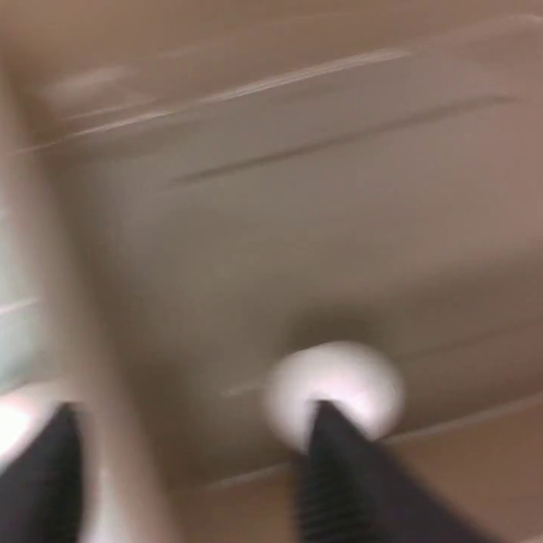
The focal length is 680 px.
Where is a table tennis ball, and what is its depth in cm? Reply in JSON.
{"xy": [338, 372], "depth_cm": 25.6}
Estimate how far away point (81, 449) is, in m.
0.098
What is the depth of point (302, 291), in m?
0.288
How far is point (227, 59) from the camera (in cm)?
29.6
